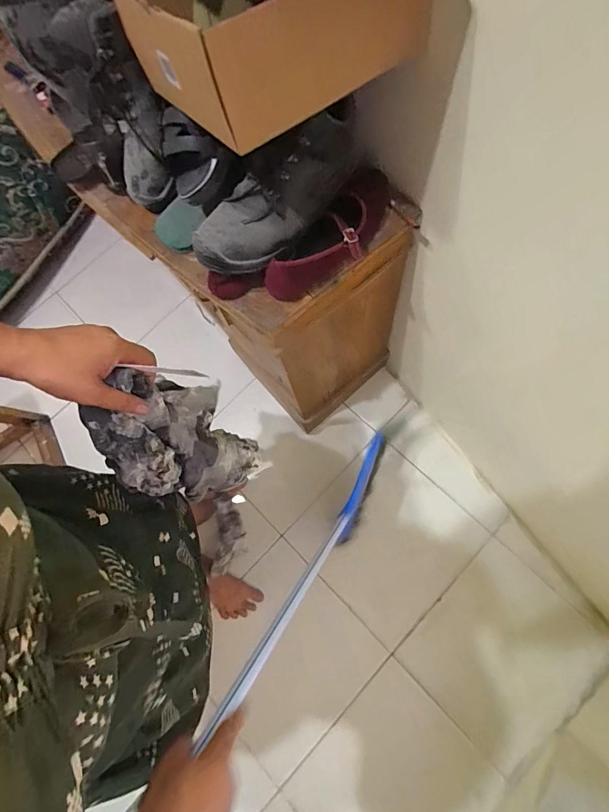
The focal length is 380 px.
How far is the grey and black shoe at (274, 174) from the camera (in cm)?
51.2
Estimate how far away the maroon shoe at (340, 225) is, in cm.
55.8
